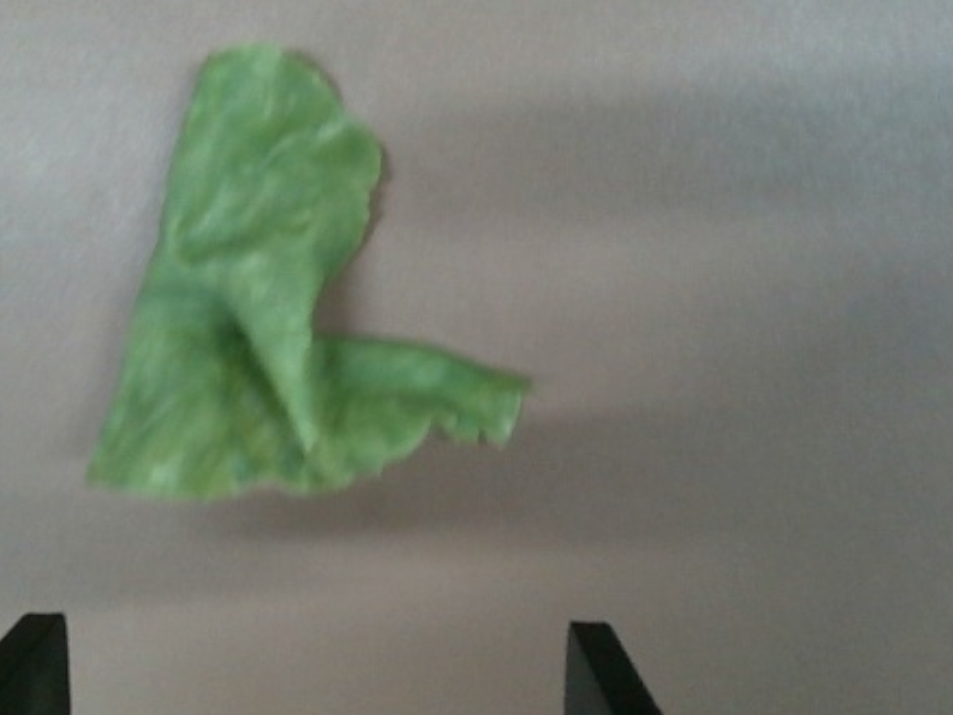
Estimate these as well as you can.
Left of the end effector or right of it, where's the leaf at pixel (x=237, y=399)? left
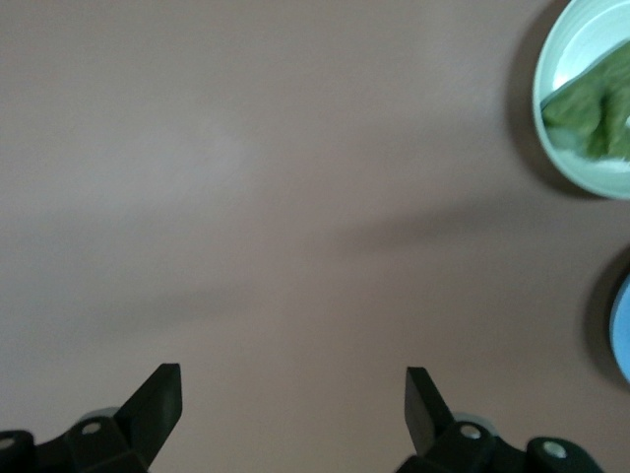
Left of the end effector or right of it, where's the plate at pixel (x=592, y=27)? right
